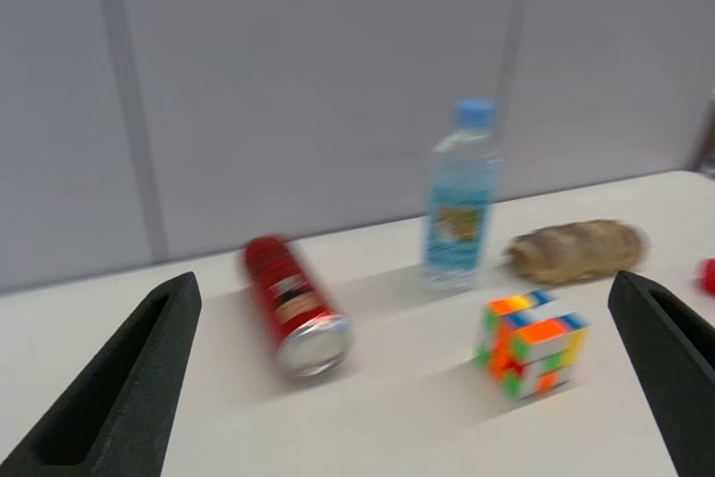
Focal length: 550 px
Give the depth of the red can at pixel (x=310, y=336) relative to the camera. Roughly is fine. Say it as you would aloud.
sixteen inches

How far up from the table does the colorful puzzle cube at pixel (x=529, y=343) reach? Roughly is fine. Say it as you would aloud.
two inches

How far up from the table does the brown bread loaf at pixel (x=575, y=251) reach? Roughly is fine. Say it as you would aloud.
two inches

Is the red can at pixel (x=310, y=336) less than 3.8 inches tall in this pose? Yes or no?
yes

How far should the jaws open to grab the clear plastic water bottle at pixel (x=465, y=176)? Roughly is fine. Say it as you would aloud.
two inches

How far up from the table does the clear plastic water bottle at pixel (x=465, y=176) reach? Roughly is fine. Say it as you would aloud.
seven inches

